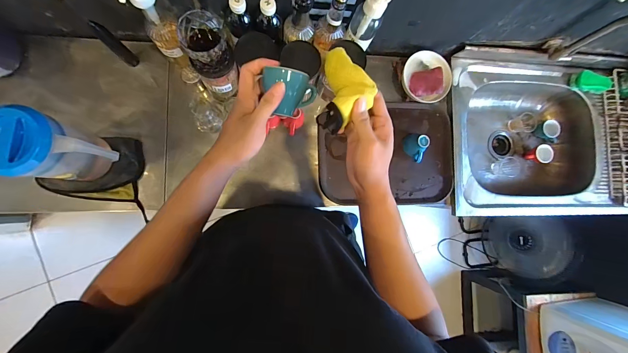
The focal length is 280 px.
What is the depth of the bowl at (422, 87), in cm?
81.0
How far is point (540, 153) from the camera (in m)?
0.942
